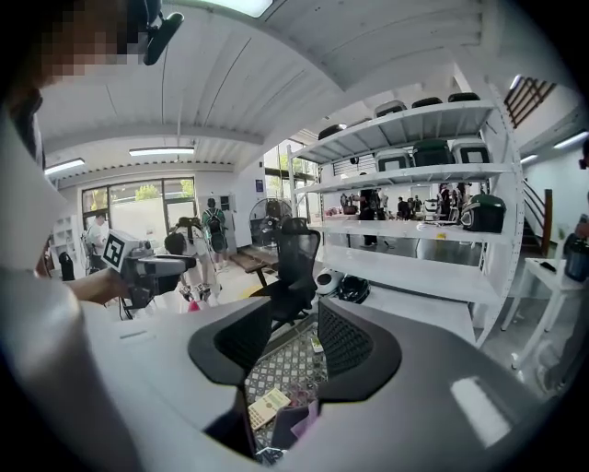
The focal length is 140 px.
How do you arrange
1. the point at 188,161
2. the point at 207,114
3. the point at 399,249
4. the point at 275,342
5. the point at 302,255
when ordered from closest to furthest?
1. the point at 275,342
2. the point at 302,255
3. the point at 207,114
4. the point at 399,249
5. the point at 188,161

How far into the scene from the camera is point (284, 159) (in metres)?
5.725

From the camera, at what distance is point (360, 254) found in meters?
1.564

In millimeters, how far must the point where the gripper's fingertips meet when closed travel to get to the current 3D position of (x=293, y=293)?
1263

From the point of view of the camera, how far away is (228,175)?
3.961 m

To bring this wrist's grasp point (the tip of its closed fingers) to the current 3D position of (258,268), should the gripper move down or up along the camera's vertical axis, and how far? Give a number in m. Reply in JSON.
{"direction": "down", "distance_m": 0.325}

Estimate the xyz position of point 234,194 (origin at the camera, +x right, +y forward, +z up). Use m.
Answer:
(-1.906, 4.081, 1.161)

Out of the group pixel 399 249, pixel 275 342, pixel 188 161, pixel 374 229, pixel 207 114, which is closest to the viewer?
pixel 275 342

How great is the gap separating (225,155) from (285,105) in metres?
2.303

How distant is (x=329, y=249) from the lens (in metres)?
1.864

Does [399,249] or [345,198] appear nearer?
[399,249]

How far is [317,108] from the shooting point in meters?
1.690

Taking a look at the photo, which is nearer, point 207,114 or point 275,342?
point 275,342

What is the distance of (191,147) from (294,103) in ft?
6.255

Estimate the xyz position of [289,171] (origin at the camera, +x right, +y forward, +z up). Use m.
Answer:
(-0.066, 1.565, 0.698)

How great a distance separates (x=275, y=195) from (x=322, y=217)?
377.6 centimetres

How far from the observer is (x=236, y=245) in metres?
4.057

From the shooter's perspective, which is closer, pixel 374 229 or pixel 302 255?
pixel 374 229

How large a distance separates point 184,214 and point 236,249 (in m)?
1.911

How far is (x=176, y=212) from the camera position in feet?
10.922

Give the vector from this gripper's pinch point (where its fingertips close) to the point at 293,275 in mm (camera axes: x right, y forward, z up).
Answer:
(-13, 1307, -408)

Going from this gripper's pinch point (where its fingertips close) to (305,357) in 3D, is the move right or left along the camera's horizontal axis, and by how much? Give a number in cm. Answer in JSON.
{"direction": "right", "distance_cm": 4.8}

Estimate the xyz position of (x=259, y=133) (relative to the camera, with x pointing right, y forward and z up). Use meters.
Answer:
(-0.729, 2.502, 2.036)

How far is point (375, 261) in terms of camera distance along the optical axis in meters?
1.333

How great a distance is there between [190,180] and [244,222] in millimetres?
2131

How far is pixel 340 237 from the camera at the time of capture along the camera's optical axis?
3823 mm

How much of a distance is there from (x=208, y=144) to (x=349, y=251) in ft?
11.664
